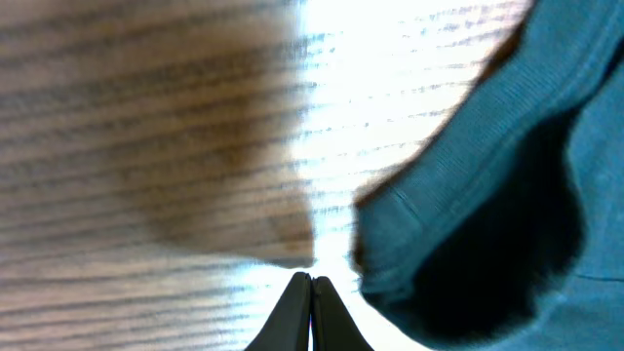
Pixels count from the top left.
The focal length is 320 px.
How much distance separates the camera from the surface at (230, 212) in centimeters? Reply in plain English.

Approximately 9.2 cm.

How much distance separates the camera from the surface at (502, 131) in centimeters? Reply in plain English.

Approximately 8.7 cm.

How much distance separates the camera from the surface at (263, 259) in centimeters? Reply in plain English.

Approximately 10.0 cm.

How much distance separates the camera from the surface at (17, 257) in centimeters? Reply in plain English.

Approximately 8.6 cm.

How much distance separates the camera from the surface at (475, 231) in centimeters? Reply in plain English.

Approximately 9.9 cm.

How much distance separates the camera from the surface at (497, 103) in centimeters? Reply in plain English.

Approximately 8.5 cm.

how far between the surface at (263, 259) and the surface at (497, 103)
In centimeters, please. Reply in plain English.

Somewhere around 8.2 cm.

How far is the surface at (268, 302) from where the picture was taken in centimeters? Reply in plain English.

Maybe 10.7 cm.

